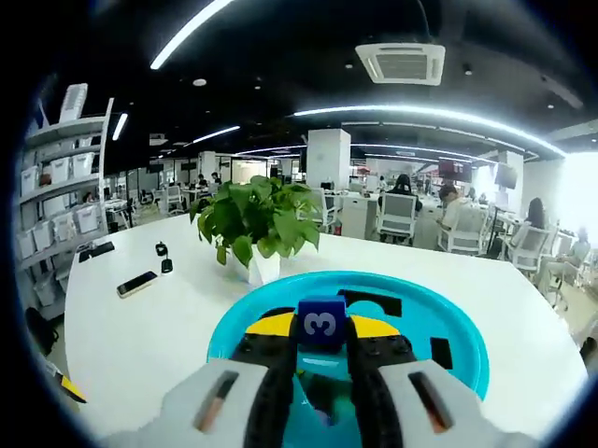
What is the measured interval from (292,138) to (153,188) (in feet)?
16.448

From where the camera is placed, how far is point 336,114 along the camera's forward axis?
4.092m

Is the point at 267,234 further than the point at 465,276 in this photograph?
No

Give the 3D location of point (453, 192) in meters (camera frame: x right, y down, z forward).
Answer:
(1.766, -0.447, 2.014)

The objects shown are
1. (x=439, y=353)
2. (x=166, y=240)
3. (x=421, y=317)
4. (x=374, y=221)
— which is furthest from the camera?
(x=374, y=221)

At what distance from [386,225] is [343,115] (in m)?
3.113

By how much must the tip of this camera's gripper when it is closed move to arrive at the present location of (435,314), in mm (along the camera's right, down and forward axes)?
(96, 21, 10)

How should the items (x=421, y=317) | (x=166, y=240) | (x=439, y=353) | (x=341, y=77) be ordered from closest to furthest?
1. (x=439, y=353)
2. (x=421, y=317)
3. (x=166, y=240)
4. (x=341, y=77)

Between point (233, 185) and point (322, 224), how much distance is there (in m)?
2.684

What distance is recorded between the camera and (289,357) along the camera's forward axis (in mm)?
66

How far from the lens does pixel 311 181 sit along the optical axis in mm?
5263

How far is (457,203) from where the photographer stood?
1818 millimetres

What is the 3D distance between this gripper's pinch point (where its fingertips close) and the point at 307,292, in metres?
0.060

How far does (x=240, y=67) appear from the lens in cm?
191.1

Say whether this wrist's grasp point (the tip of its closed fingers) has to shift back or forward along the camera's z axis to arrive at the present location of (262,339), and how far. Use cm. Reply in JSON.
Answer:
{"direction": "back", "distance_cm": 5.3}

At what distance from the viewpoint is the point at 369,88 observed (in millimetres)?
2528

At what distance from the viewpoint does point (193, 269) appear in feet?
1.899

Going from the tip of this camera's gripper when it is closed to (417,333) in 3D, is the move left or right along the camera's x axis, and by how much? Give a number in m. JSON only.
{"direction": "right", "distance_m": 0.069}

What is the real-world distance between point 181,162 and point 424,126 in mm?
7397

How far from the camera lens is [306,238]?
19.13 inches

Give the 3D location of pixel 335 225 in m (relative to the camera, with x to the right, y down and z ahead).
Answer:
(0.366, -0.041, 3.361)

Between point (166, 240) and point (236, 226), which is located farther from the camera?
point (166, 240)

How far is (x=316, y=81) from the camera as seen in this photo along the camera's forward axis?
8.082 ft

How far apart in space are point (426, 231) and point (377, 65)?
7.645 feet

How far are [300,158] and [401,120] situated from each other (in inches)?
115.49

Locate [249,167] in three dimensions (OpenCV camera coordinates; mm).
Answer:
(-1856, -1734, 5242)

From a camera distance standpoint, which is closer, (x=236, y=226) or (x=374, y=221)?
(x=236, y=226)
